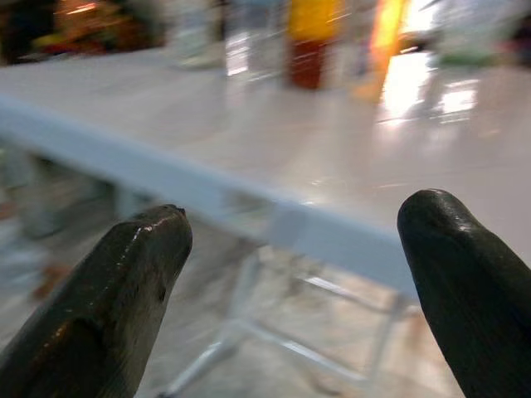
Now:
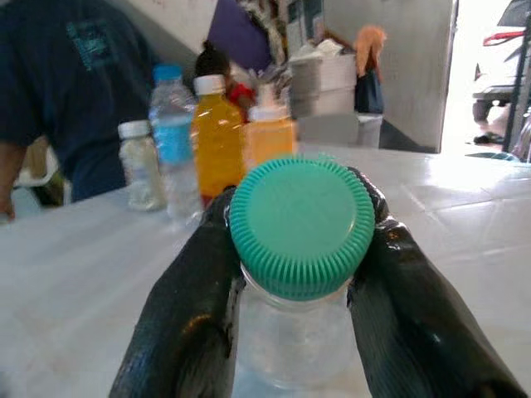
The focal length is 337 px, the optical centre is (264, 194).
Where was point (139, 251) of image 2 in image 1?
[221, 97]
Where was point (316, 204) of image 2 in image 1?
out of view
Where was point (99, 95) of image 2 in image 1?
out of view
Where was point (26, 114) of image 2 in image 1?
out of view
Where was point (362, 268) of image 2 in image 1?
on the gripper
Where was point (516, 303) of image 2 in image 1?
[525, 120]
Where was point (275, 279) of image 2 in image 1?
out of view
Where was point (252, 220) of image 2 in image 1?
out of view
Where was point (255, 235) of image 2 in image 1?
out of view
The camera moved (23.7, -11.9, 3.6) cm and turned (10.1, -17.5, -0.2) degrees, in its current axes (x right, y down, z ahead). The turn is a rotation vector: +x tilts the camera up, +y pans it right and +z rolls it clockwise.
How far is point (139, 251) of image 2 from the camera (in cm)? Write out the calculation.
In image 1: (221, 97)
Lens distortion: small
Without the rotation = (221, 97) rotated by (-10.1, 17.5, 0.2) degrees = (325, 159)
Shift in x = 325 − 139 = 186 px
Pixels from centre = 325 − 264 = 61 px
Depth = (focal length × move right − pixels from centre × move ahead) / shift = (337 × 23.7 − 61 × 3.6) / 186 = (7986.9 − 219.6) / 186 = 7767.3 / 186 = 41.8 cm
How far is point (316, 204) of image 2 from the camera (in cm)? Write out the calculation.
In image 1: out of view, so can't triangulate
Estimated depth ≈ 7.4 cm
